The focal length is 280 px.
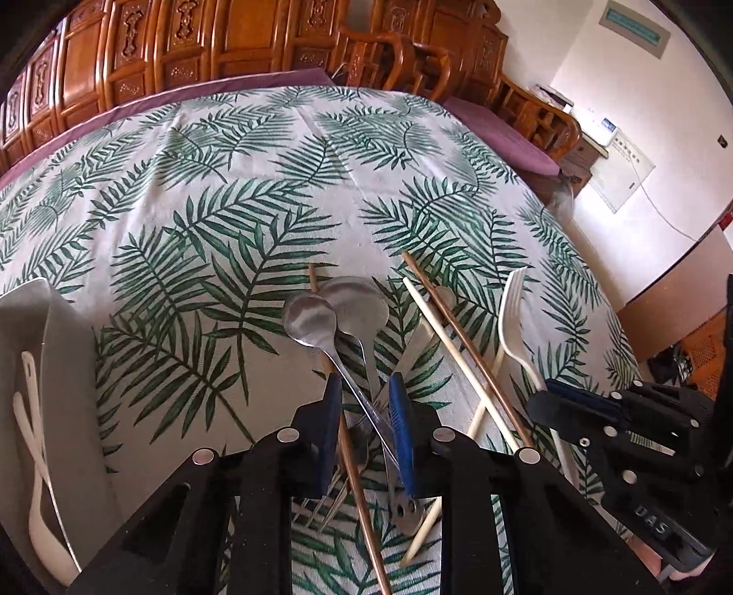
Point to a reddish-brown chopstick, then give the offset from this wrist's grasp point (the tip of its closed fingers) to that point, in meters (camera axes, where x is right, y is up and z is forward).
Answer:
(469, 346), offset (0.069, 0.011, 0.048)

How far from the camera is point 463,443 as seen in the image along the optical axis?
0.242ft

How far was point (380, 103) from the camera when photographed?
38.2 centimetres

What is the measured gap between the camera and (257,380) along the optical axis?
141 millimetres

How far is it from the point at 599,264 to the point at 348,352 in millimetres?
1767

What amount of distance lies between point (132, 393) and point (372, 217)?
0.21 meters

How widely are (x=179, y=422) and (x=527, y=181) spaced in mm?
1095

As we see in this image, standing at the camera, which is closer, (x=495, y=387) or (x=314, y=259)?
(x=495, y=387)

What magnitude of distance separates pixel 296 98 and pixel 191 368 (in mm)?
419

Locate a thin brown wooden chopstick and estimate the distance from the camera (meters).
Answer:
(353, 476), 0.127 meters

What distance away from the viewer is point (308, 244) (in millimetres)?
193

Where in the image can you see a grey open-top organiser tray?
[51,348]

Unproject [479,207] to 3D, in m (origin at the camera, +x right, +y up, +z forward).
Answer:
(0.123, 0.113, 0.275)

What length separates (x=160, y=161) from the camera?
0.20 metres

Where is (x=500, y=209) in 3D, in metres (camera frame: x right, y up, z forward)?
(0.157, 0.119, 0.289)

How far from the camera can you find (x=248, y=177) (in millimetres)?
217

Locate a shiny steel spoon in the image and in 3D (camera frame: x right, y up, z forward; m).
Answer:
(309, 318), at (-0.033, -0.004, 0.164)

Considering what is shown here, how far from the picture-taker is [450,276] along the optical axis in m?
0.21

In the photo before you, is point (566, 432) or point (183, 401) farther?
point (183, 401)

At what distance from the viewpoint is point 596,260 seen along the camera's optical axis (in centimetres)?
123.5

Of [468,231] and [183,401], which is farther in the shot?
[468,231]
